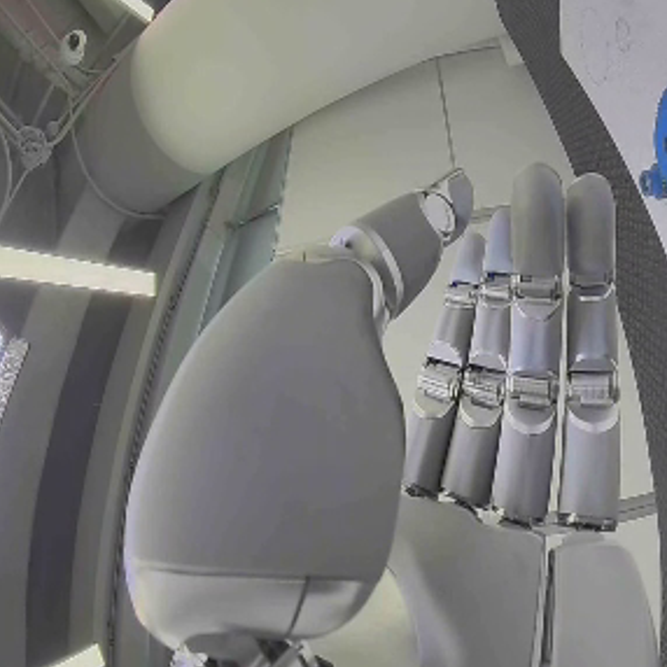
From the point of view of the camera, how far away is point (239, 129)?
4.501 ft

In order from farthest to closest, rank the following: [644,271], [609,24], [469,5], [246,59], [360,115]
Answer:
1. [360,115]
2. [246,59]
3. [469,5]
4. [644,271]
5. [609,24]

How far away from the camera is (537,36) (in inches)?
11.59

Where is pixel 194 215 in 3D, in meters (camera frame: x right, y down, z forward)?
(-0.863, -0.564, 1.817)

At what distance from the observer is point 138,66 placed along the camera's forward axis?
1.096 meters

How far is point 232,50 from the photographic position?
41.19 inches

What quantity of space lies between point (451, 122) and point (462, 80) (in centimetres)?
24.7

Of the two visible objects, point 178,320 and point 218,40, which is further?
point 178,320

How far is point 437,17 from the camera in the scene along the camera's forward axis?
88.2 centimetres

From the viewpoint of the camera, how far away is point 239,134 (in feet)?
4.626

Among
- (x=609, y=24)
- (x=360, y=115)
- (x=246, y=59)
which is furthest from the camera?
(x=360, y=115)

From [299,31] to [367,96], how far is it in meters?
0.580

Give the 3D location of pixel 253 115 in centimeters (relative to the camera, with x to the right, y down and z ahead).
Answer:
(-38.8, -78.8, 130.6)

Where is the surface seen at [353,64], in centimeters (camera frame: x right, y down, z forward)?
(5.6, -85.8, 108.7)

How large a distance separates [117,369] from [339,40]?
1.558m

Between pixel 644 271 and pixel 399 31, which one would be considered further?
pixel 399 31

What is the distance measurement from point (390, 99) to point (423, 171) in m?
0.475

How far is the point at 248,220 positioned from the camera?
202.8cm

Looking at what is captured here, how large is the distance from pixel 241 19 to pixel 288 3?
0.190 m

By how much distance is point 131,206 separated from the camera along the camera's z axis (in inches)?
66.50

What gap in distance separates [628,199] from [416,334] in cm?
77.1

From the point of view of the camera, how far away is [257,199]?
204.8 centimetres

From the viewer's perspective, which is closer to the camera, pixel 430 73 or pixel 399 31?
pixel 399 31
